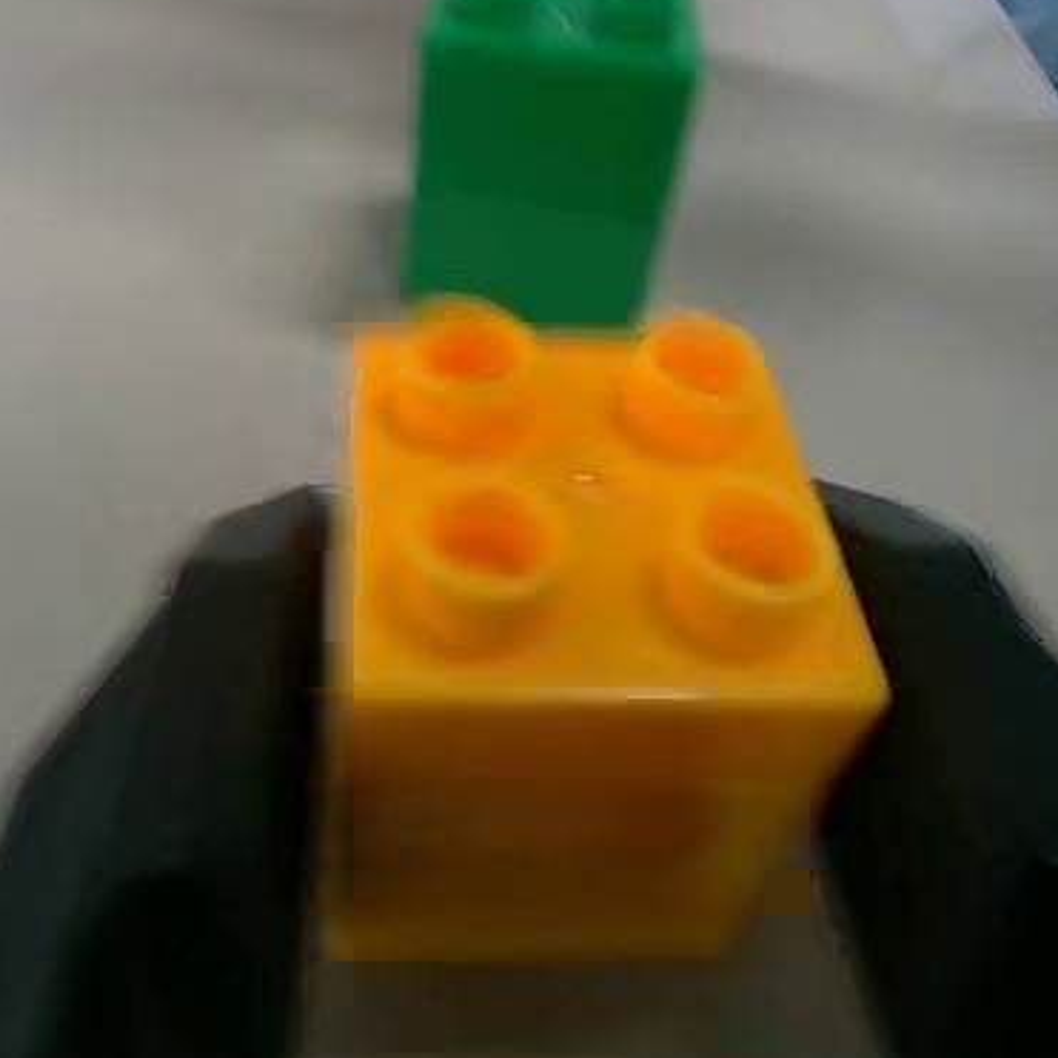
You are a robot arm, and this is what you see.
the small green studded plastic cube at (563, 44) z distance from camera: 121 mm
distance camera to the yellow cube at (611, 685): 68 mm
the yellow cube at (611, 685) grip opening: 33 mm
